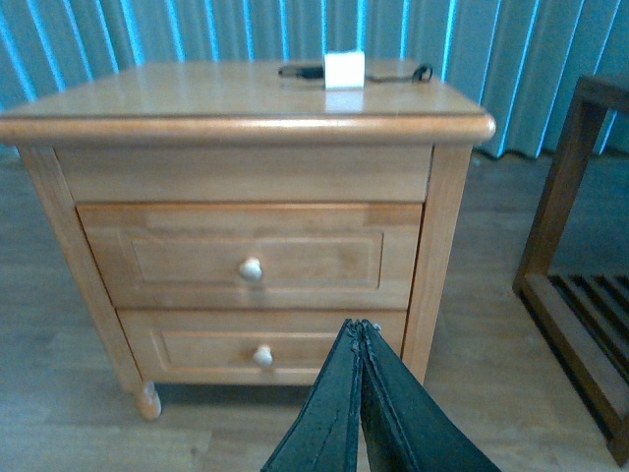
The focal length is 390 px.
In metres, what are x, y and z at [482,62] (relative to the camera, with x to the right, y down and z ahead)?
(0.670, -0.717, 1.560)

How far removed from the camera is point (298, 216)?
1.359 ft

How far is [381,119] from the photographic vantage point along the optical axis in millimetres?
356

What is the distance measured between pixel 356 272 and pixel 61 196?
0.329 metres

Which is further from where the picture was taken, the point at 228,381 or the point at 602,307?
the point at 602,307

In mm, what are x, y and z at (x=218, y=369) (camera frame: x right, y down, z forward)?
(-138, 183, 557)

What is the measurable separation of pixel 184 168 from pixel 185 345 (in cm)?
26.1

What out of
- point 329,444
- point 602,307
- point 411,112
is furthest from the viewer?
point 602,307

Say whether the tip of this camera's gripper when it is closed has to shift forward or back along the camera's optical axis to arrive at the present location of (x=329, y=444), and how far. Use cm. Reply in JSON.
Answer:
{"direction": "back", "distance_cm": 4.0}

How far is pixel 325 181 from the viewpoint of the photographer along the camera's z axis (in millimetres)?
392

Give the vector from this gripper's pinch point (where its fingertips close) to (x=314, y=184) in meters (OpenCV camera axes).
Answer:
(-0.009, -0.079, 0.294)

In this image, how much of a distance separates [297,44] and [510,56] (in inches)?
33.50

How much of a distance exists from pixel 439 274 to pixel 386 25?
135.3 cm

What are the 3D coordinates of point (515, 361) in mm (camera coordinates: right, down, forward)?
(379, 229, 737)

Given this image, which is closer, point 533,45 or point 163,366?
point 163,366

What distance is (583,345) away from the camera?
2.307ft

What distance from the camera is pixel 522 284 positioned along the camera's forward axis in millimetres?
892

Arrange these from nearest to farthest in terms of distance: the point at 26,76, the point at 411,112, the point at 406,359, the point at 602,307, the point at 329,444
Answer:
the point at 329,444, the point at 411,112, the point at 406,359, the point at 602,307, the point at 26,76

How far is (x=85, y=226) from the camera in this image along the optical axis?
1.395ft

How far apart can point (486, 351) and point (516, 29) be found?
1343 millimetres

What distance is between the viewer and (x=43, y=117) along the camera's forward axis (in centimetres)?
36.4

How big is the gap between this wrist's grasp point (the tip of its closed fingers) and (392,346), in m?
0.451

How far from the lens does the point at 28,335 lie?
0.812 m

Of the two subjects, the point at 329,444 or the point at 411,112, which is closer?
the point at 329,444

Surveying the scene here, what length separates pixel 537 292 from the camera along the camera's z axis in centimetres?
83.5

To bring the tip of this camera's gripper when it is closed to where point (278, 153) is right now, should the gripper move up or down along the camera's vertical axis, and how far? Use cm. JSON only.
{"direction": "up", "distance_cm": 10.6}

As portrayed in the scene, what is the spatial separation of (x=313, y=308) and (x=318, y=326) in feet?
0.110
